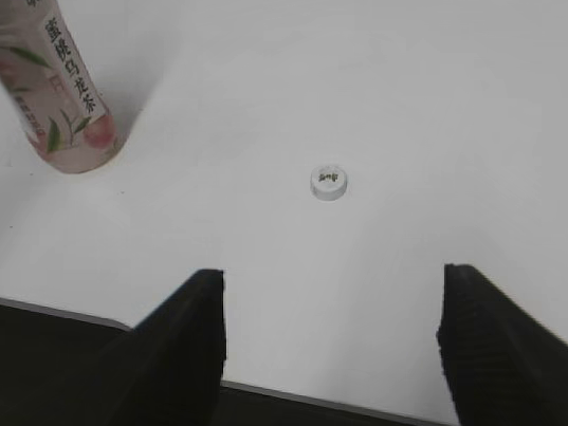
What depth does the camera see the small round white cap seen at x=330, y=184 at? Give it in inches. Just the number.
16.5
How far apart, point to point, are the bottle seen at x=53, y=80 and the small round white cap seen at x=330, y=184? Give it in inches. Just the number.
8.4
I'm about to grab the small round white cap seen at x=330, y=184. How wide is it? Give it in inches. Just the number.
1.2
